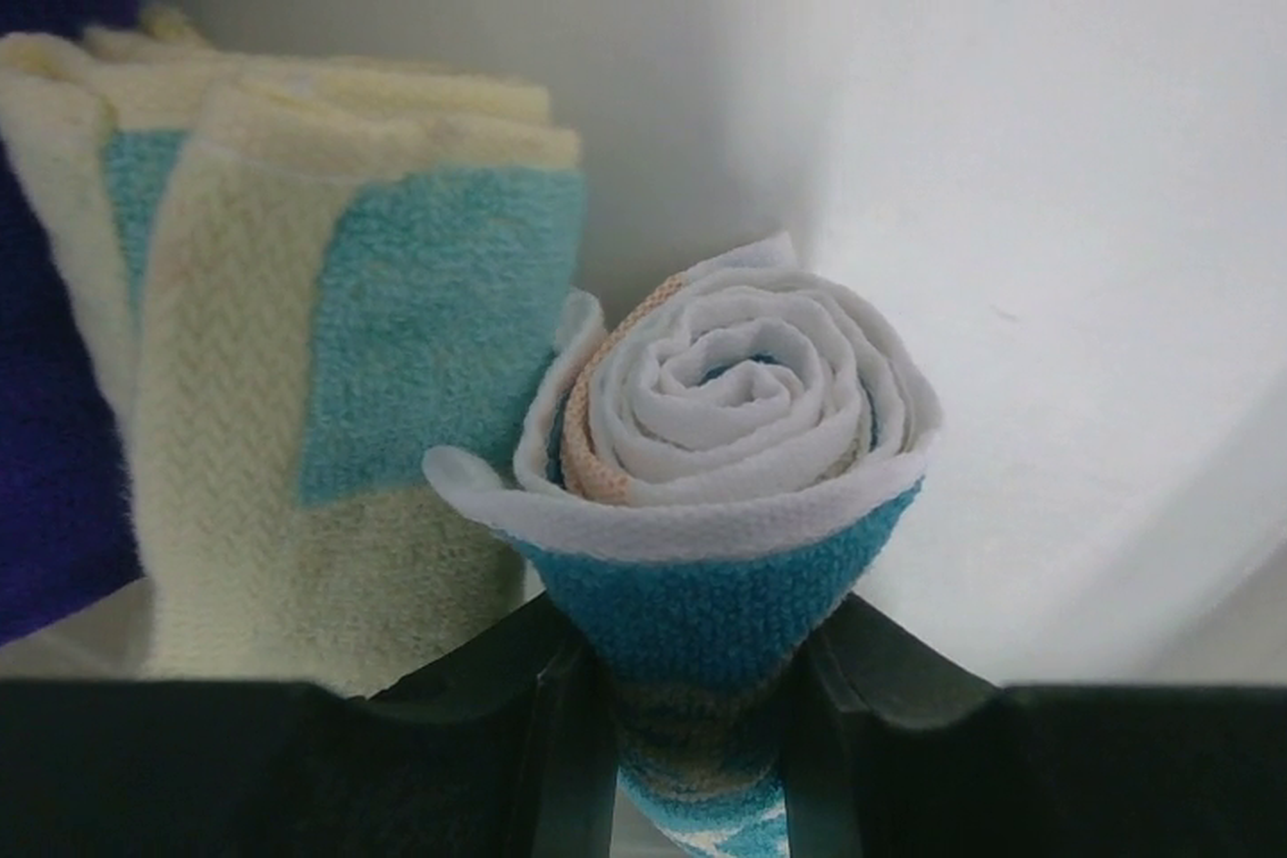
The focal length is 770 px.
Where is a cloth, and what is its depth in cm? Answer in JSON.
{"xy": [731, 429], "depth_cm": 9.5}
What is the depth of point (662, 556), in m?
0.083
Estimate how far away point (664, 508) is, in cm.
8.3
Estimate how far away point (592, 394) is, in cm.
10.0
